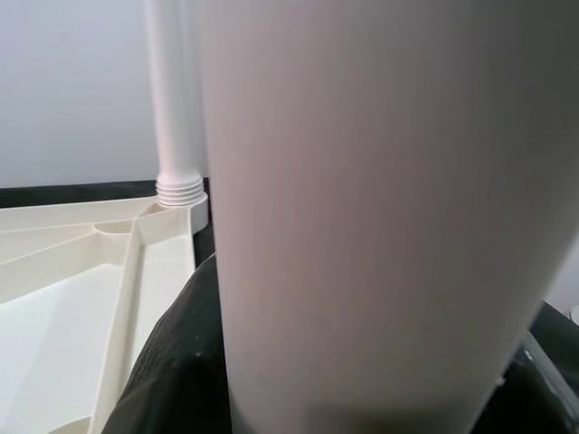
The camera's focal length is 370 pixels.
nearer of the spot at pixel 400,231 and the spot at pixel 45,264 = The spot at pixel 400,231.
line length the spot at pixel 400,231 to the spot at pixel 45,264 = 367 mm.
estimated depth of the spot at pixel 26,349 = 255 mm.
depth reading for the spot at pixel 290,279 = 52 mm.
closest to lens, the spot at pixel 17,373 or the spot at pixel 435,312 = The spot at pixel 435,312.
the spot at pixel 308,62 observed depth = 41 mm.
the spot at pixel 17,373 ↔ the spot at pixel 308,62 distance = 288 mm.
the spot at pixel 290,279 / the spot at pixel 435,312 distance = 21 mm.
